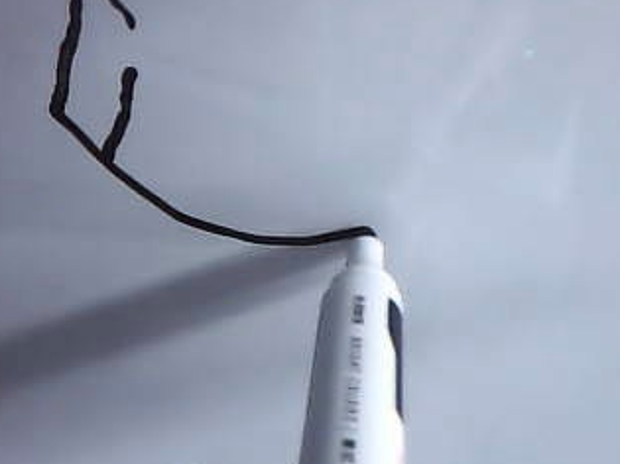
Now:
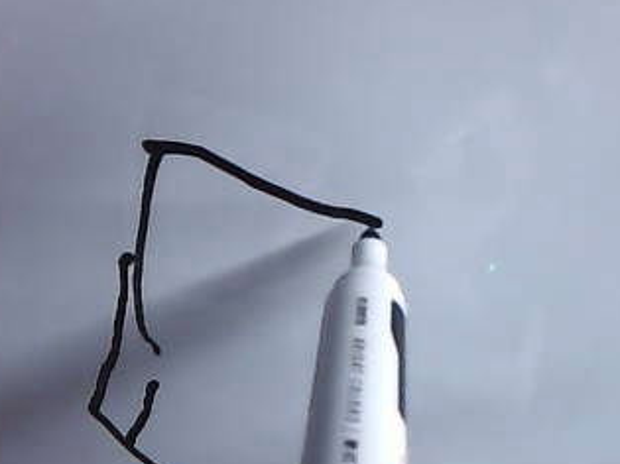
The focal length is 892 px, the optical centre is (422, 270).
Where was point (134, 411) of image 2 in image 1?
[110, 113]
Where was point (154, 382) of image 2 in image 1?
[131, 70]
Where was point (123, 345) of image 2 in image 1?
[84, 13]
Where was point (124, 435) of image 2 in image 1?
[100, 147]
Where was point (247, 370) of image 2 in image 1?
[252, 51]
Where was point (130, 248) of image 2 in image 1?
out of view
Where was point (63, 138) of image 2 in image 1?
out of view
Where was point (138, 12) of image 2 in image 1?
out of view
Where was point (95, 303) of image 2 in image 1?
out of view
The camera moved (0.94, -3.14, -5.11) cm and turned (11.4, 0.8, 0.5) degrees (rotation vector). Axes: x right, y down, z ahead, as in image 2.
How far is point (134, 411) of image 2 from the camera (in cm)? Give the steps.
Match in image 1: (110, 113)
Lens distortion: small
With the camera's turn undone = (110, 113) rotated by (-11.4, -0.8, -0.5) degrees = (100, 294)
Disparity in y = 294 - 411 = -117 px
Pixels from centre = 294 - 270 = 24 px
Depth = (focal length × move down - pixels from centre × move ahead) / disparity = (892 × (-3.14) - 24 × (-5.11)) / (-117) = (-2800.88 - (-122.64)) / (-117) = -2678.24 / (-117) = 22.9 cm
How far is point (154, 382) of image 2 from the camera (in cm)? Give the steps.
Match in image 1: (131, 70)
Lens distortion: small
With the camera's turn undone = (131, 70) rotated by (-11.4, -0.8, -0.5) degrees = (123, 253)
Disparity in y = 253 - 382 = -129 px
Pixels from centre = 253 - 270 = -17 px
Depth = (focal length × move down - pixels from centre × move ahead) / disparity = (892 × (-3.14) - (-17) × (-5.11)) / (-129) = (-2800.88 - 86.87) / (-129) = -2887.75 / (-129) = 22.4 cm
